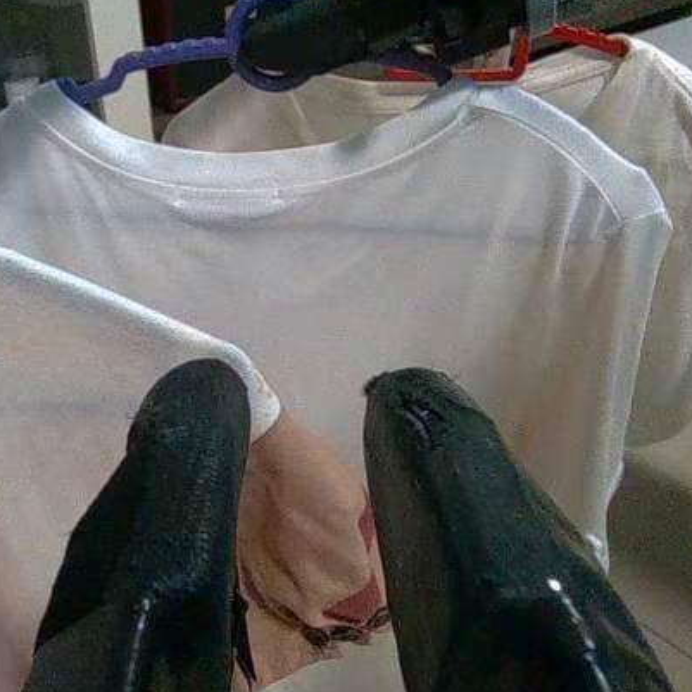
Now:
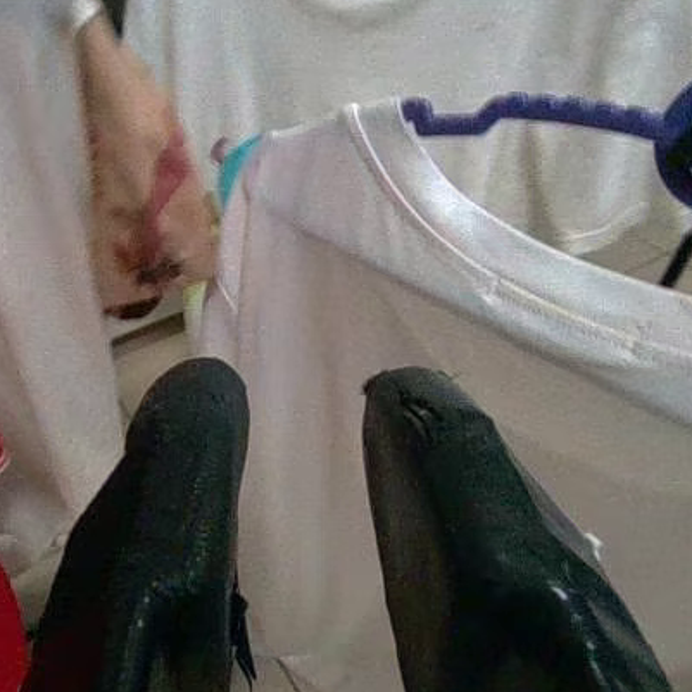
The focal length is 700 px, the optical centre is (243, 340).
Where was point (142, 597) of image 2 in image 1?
on the gripper
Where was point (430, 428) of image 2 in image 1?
on the gripper
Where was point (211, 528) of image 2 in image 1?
on the gripper
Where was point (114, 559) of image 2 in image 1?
on the gripper
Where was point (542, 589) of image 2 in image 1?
on the gripper
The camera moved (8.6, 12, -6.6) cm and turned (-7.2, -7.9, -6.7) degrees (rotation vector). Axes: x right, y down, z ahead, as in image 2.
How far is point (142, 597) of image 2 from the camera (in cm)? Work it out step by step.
In image 1: it moves with the camera, so can't triangulate
Estimated depth ≈ 5.9 cm
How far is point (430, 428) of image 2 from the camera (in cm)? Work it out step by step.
In image 1: it moves with the camera, so can't triangulate
Estimated depth ≈ 7.7 cm
